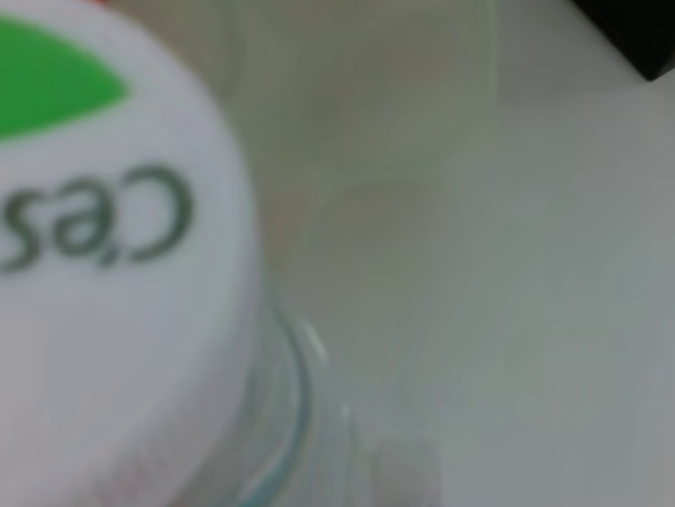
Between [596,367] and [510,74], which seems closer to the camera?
[596,367]

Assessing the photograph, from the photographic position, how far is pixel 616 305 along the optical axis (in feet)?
0.81

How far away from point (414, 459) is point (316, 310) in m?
0.04

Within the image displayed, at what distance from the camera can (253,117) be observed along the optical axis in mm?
259

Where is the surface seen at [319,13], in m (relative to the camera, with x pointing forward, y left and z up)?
(0.275, 0.005, 0.067)

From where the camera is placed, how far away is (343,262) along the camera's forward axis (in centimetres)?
24.5

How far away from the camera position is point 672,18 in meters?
0.26

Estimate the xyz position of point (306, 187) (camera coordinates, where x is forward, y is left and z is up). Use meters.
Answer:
(0.252, 0.008, 0.017)

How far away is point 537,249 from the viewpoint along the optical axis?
0.25m

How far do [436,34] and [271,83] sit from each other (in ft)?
0.16

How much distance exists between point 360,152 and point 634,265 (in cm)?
7.7

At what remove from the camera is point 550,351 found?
0.24 m

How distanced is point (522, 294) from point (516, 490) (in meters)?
0.05

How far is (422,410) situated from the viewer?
0.23 metres

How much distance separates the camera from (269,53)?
0.27 metres

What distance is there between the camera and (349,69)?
10.56 inches

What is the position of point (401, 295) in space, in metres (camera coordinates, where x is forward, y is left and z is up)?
(0.243, -0.016, -0.011)

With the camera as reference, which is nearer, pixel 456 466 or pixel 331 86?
pixel 456 466

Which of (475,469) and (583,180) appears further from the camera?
(583,180)

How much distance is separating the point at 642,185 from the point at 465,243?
5.2 cm

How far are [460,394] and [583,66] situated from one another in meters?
0.10
